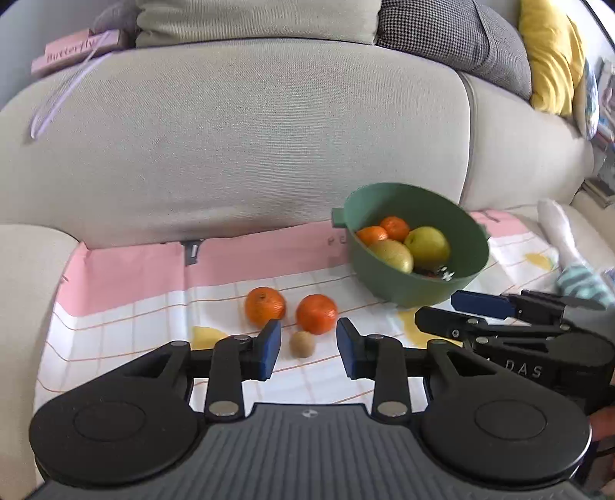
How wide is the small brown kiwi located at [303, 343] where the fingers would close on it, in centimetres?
2.7
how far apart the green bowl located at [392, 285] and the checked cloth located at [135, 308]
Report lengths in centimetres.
30.8
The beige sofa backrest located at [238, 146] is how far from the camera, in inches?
14.9
